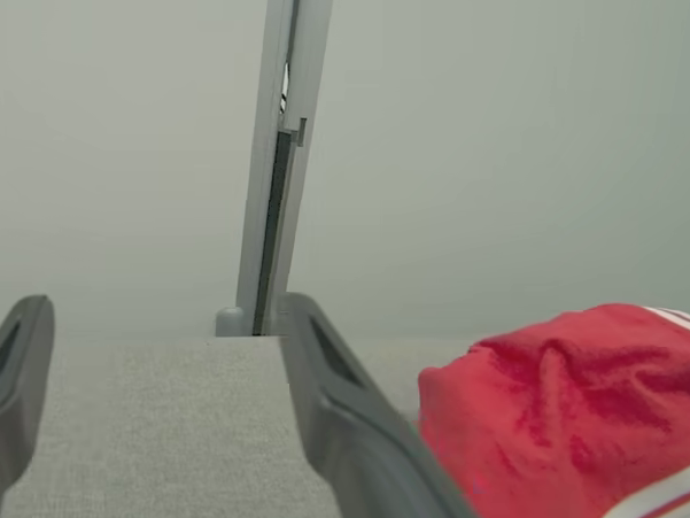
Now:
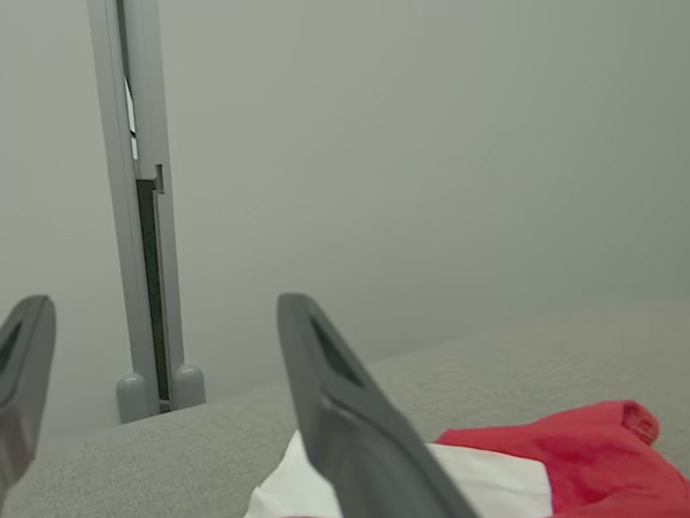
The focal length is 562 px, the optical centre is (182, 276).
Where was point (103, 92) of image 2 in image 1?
[267, 41]
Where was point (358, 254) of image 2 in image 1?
[473, 241]
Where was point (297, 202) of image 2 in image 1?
[426, 179]
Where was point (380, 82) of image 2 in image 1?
[537, 75]
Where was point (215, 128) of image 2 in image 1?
[363, 92]
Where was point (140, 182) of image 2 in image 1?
[281, 133]
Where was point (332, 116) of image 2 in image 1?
[480, 101]
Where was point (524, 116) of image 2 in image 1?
[679, 137]
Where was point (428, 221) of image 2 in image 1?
[552, 223]
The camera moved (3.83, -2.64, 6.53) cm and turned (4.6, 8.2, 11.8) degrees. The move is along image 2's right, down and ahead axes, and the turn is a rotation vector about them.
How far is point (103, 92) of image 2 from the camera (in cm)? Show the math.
Match in image 1: (267, 41)
Lens distortion: small
With the camera's turn undone = (267, 41) rotated by (-4.6, -8.2, -11.8) degrees = (142, 89)
Disparity in x = 142 - 103 = 39 px
Pixels from centre = 142 - 182 = -40 px
Depth = (focal length * move right - pixels from centre * move ahead) / disparity = (562 * 3.83 - (-40) * 6.53) / 39 = (2152.46 - (-261.2)) / 39 = 2413.66 / 39 = 61.9 cm
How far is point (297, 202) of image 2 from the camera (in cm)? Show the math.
Match in image 1: (426, 179)
Lens distortion: small
With the camera's turn undone = (426, 179) rotated by (-4.6, -8.2, -11.8) degrees = (315, 191)
Disparity in x = 315 - 297 = 18 px
Pixels from centre = 315 - 182 = 133 px
Depth = (focal length * move right - pixels from centre * move ahead) / disparity = (562 * 3.83 - 133 * 6.53) / 18 = (2152.46 - 868.49) / 18 = 1283.97 / 18 = 71.3 cm
